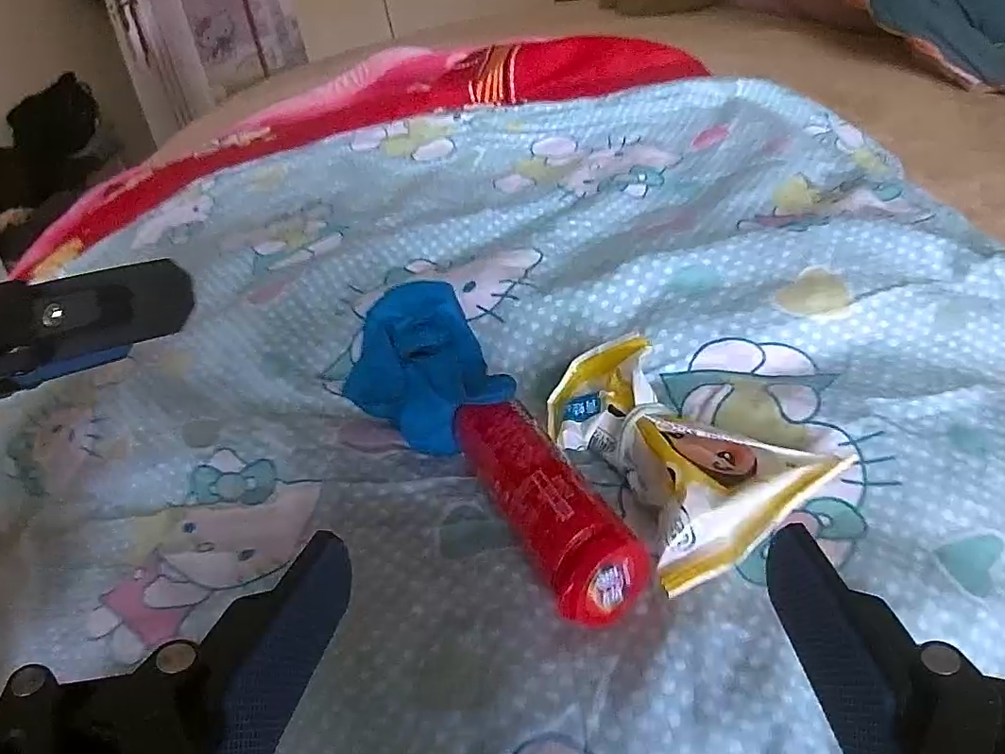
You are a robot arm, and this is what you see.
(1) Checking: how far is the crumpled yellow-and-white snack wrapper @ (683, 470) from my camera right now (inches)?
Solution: 7.1 inches
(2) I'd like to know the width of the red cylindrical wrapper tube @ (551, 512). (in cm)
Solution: 2.8 centimetres
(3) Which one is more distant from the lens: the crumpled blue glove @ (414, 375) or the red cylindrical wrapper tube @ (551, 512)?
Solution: the crumpled blue glove
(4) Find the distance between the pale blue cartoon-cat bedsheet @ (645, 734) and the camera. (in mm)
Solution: 134 millimetres
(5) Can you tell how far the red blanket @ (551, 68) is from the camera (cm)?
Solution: 53.9 centimetres
